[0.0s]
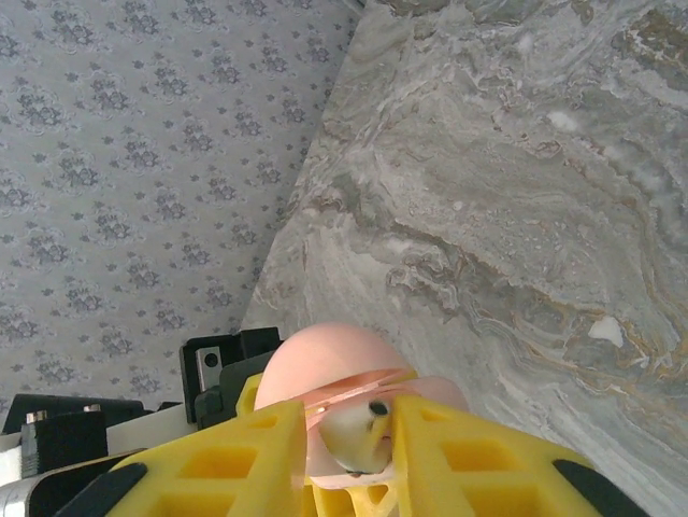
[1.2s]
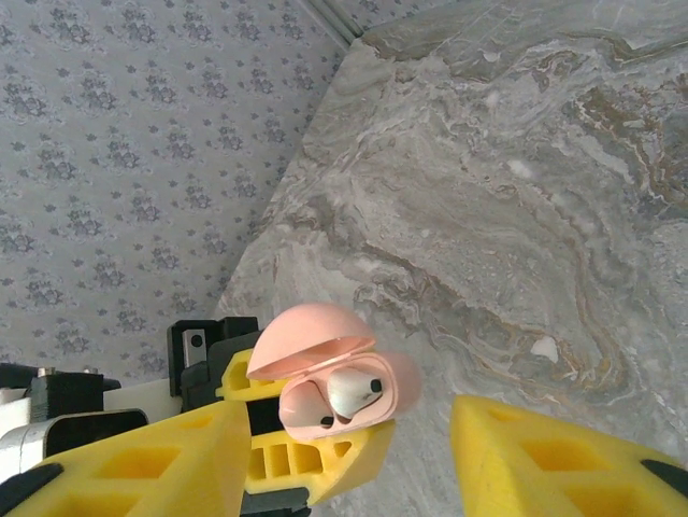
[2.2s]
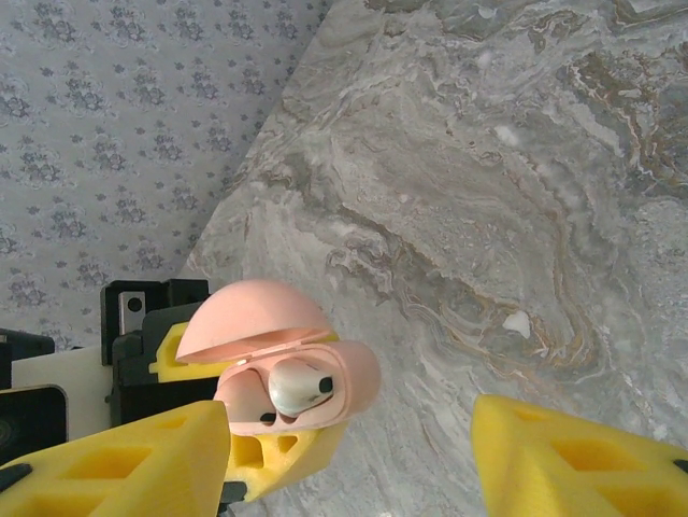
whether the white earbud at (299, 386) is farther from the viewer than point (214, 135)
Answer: no
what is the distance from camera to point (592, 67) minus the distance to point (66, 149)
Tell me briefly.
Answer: Just about -8.8 in.
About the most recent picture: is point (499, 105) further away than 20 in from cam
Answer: no
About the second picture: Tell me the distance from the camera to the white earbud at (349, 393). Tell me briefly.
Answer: 4.7 in.
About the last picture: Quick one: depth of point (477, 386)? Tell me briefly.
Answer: Somewhere near 12.5 in.
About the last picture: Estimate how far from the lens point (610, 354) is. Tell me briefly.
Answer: 10.7 in or so.
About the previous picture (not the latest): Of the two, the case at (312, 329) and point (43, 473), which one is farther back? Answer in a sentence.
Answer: I'd go with the case at (312, 329).
